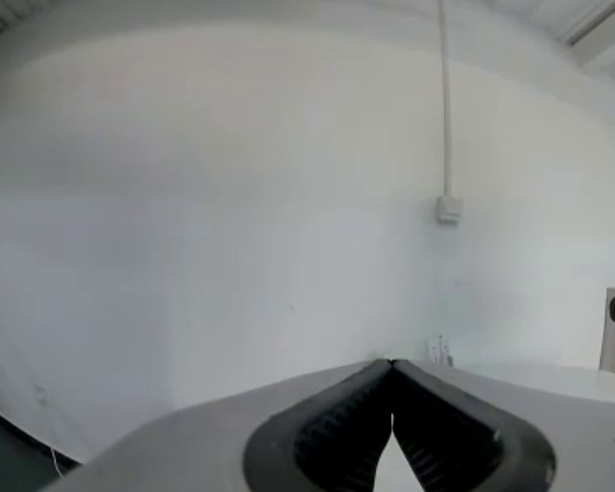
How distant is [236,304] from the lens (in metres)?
0.83

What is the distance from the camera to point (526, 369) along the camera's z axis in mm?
651

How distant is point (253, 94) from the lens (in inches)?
34.69

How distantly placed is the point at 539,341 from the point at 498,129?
0.93 meters

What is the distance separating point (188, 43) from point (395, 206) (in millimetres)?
1105

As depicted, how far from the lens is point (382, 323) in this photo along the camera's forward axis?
0.79 metres

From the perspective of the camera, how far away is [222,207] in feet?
2.81

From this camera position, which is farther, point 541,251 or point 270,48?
point 270,48

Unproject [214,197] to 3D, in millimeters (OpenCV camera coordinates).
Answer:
(-312, -156, 862)

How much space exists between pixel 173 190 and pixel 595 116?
2.13 metres

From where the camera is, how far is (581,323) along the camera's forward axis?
0.70 metres

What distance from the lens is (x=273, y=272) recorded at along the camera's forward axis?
828 mm

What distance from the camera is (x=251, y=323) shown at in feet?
2.70

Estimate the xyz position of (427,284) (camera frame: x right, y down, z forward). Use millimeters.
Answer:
(395, 133, 785)

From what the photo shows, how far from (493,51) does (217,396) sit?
186.2 centimetres

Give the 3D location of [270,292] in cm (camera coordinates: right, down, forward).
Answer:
(-11.9, 14.6, 82.5)

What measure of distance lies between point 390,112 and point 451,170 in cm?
31.5

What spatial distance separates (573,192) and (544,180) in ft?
0.68

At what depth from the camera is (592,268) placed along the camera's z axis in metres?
0.72
